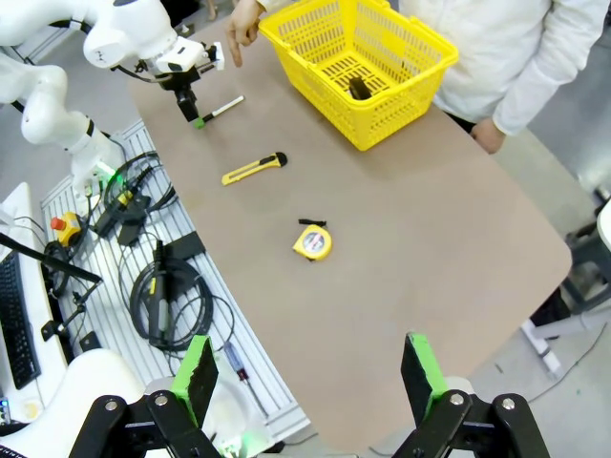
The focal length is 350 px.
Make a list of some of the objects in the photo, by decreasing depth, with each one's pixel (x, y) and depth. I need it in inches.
- black object: [555, 309]; 50.3 in
- black object: [128, 236]; 34.0 in
- black object: [58, 279]; 33.4 in
- black object: [190, 245]; 32.6 in
- red emergency stop button: [57, 224]; 32.5 in
- black object: [179, 276]; 31.5 in
- black object: [91, 341]; 30.3 in
- yellow plastic basket: [320, 46]; 29.5 in
- black object: [158, 304]; 29.2 in
- black object: [53, 327]; 29.1 in
- black keyboard: [16, 331]; 28.7 in
- blue screwdriver: [234, 360]; 28.2 in
- yellow utility knife: [279, 159]; 27.8 in
- black object: [358, 89]; 27.7 in
- yellow tape measure: [314, 243]; 24.3 in
- black object: [49, 260]; 22.8 in

